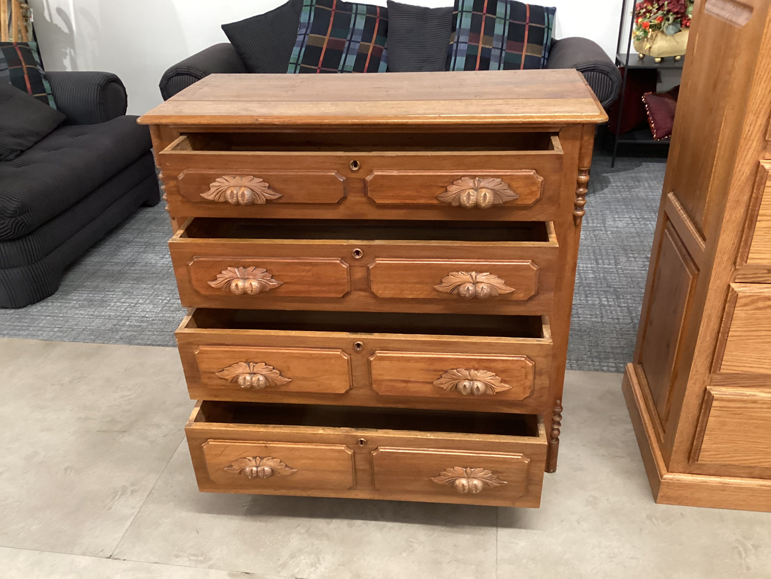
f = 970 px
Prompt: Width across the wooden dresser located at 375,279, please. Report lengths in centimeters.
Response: Probably around 101 cm.

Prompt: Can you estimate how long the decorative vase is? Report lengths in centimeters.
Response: Looks like 25 cm.

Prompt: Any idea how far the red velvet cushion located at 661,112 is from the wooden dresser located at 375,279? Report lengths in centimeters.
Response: About 277 cm, straight-line.

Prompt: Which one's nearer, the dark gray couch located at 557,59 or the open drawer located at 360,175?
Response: The open drawer is closer.

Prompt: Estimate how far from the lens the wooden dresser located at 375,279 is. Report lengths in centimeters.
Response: Around 241 cm.

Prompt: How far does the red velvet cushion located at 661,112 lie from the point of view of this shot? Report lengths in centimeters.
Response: I'd say 468 cm.

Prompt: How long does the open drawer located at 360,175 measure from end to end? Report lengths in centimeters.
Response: 97 cm.

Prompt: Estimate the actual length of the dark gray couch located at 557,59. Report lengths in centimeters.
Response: That's around 198 cm.

